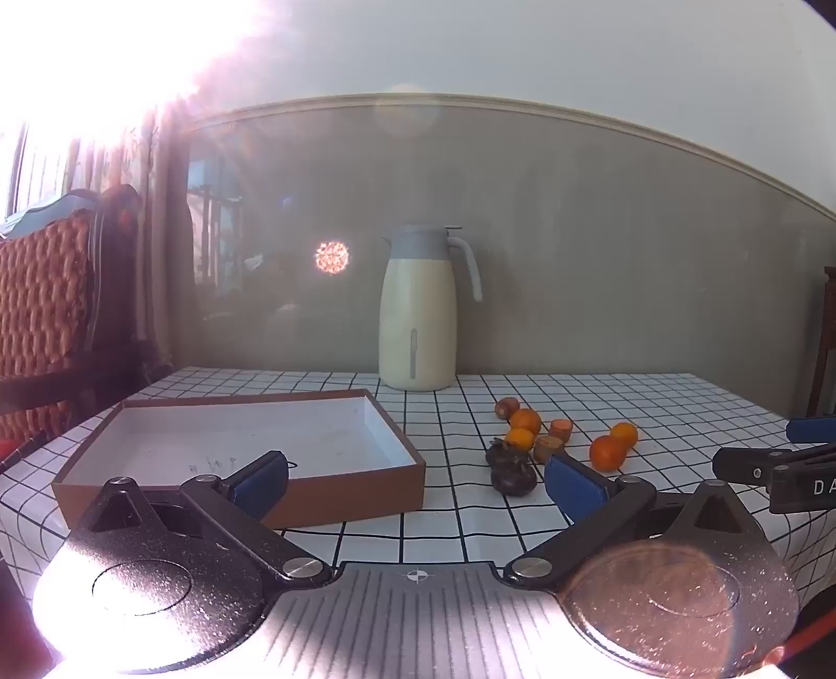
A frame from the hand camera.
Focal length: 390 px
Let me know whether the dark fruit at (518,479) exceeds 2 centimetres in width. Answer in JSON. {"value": true}
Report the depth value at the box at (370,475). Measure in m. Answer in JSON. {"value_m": 0.298}
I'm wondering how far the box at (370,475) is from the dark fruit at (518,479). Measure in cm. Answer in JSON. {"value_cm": 13.7}
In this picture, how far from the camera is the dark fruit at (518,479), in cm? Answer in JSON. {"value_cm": 33.9}
